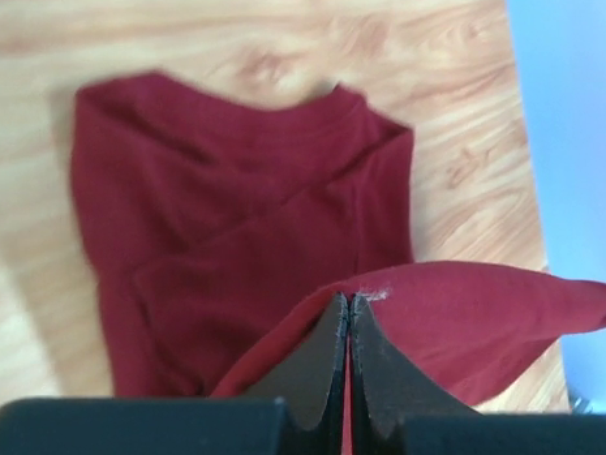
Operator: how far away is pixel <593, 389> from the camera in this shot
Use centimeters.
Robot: 70.8cm
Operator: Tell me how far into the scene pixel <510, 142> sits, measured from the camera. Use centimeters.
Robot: 55.4cm
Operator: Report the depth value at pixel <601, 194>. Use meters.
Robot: 0.600m
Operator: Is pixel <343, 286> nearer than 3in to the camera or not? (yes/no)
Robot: No
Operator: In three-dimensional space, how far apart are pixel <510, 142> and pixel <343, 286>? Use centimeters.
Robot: 47.4cm
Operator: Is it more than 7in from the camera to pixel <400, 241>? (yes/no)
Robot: Yes
